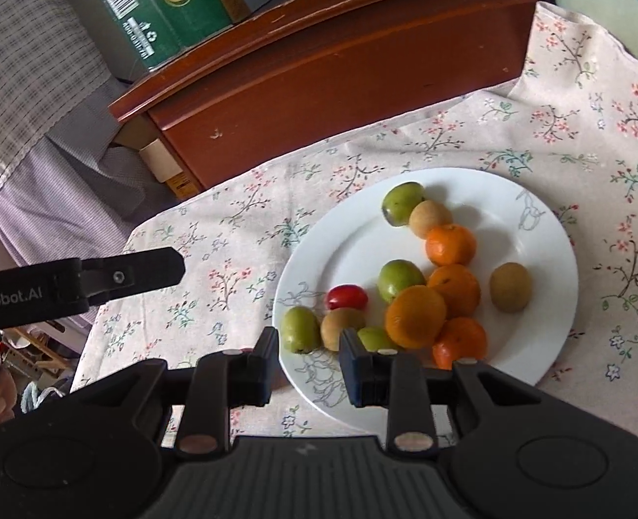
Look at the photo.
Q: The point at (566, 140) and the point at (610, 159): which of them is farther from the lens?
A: point at (566, 140)
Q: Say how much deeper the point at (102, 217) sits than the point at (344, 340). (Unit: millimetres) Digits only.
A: 412
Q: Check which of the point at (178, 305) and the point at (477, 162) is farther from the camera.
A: point at (178, 305)
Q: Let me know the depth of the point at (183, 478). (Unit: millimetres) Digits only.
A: 47
